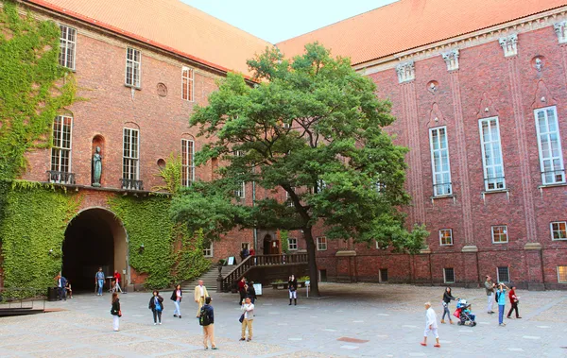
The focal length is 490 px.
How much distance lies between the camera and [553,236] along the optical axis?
2541 centimetres

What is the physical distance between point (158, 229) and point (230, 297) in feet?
20.8

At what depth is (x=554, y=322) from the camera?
1573 cm

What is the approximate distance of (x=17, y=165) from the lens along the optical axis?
73.9 ft

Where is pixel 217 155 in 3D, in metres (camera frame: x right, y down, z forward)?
(-3.12, -1.12, 23.28)

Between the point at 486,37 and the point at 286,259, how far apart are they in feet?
58.7

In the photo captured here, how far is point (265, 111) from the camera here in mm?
21281

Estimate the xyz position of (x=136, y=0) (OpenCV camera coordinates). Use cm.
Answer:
(-979, -1189, 3266)

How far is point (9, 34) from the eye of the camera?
2302cm

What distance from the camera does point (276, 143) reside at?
24375mm

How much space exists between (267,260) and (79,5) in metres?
18.0

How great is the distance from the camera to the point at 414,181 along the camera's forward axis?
99.9 ft

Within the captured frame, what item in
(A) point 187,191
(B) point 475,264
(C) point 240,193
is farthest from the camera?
(C) point 240,193

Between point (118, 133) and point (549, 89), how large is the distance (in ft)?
76.9

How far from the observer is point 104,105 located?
26328mm

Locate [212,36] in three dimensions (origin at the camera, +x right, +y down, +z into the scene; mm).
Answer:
(-5388, -10775, 37031)

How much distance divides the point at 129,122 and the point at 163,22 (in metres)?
9.27

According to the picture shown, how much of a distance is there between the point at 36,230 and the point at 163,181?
297 inches

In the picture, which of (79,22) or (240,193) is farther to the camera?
(240,193)

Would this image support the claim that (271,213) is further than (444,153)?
No

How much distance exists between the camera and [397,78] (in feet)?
104

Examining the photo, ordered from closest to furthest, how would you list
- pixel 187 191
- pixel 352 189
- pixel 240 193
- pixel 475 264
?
pixel 352 189 → pixel 187 191 → pixel 475 264 → pixel 240 193

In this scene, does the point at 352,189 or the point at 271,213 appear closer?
the point at 352,189
